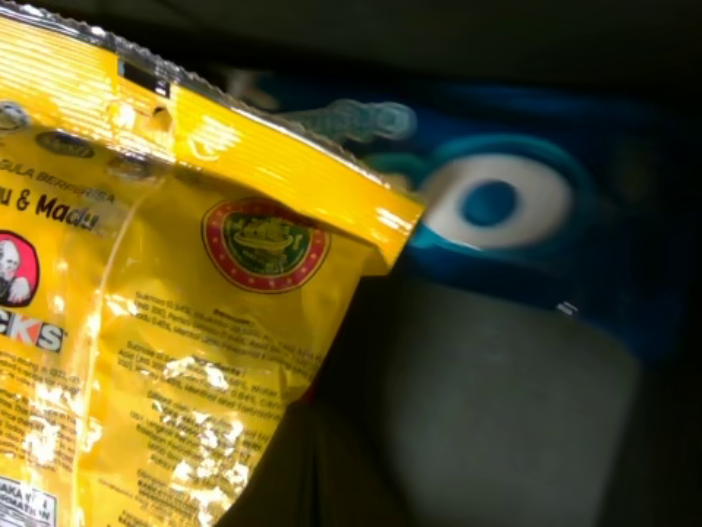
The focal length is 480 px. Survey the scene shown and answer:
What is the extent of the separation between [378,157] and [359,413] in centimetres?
8.9

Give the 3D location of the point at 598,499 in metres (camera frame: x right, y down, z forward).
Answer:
(0.072, 0.069, 0.144)

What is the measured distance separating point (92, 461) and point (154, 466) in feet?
0.047

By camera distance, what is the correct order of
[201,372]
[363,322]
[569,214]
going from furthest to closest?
[363,322] → [569,214] → [201,372]

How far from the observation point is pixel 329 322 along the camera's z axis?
10.0 centimetres

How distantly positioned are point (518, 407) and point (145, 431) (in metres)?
0.107

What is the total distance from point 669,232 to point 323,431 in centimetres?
8.9

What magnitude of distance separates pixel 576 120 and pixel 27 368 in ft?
0.438

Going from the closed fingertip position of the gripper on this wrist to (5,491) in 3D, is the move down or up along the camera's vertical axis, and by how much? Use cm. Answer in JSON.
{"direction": "down", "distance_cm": 1.8}

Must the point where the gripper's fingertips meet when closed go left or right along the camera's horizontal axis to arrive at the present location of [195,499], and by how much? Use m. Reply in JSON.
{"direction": "left", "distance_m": 0.023}

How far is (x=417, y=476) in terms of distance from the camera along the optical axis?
6.31 inches

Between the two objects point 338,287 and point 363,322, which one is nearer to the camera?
point 338,287

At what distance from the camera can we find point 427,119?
114 millimetres

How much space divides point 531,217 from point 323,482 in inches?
3.09

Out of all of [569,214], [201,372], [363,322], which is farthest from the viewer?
[363,322]

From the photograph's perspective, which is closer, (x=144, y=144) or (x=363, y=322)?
(x=144, y=144)

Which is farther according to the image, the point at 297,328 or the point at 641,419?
the point at 641,419

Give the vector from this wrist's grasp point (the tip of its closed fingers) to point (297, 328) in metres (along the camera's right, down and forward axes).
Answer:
(-0.002, -0.021, 0.003)

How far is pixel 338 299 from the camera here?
0.334ft

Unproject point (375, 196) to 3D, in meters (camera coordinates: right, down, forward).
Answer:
(0.005, -0.014, 0.100)

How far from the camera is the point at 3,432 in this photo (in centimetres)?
10.1

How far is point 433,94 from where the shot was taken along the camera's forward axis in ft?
0.371

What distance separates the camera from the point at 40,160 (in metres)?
0.103

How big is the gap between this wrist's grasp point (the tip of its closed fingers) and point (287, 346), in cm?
1.8

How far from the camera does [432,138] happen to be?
4.52 inches

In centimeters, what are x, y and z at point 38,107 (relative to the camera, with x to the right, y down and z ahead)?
(-7.4, -3.7, 10.5)

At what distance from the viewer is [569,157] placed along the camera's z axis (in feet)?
0.361
